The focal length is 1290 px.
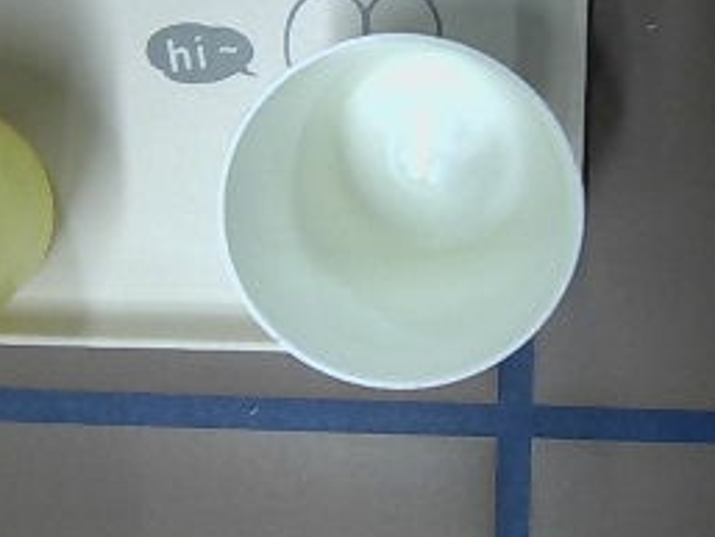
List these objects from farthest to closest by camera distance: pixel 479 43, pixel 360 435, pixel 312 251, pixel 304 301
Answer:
pixel 360 435, pixel 479 43, pixel 312 251, pixel 304 301

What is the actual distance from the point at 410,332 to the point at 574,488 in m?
0.098

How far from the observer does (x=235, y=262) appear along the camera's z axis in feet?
0.921

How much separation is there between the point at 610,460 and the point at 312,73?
156 mm

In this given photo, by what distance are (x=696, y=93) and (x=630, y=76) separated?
0.019m

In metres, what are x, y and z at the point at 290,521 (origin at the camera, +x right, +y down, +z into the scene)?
(-0.018, 0.073, 0.387)

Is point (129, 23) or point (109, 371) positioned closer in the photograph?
point (129, 23)

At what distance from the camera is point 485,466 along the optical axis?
1.230 feet

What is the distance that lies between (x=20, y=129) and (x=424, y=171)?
4.31 inches

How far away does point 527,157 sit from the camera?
32.9 cm

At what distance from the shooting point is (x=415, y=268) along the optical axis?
1.126 feet

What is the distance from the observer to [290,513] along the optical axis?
386mm

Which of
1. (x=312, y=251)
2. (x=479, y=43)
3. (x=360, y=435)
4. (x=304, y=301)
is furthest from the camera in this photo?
(x=360, y=435)

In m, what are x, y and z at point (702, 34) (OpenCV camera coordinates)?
(0.092, -0.063, 0.336)

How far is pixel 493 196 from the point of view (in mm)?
352

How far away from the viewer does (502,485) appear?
0.376m

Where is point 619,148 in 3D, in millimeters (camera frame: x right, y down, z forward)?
(71, -33, 347)

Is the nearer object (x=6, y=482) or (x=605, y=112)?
(x=605, y=112)

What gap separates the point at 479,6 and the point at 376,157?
5.0 centimetres

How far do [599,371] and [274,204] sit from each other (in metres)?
0.114

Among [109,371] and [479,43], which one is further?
[109,371]

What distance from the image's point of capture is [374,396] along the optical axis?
37.4 centimetres

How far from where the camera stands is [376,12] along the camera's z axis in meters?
0.345
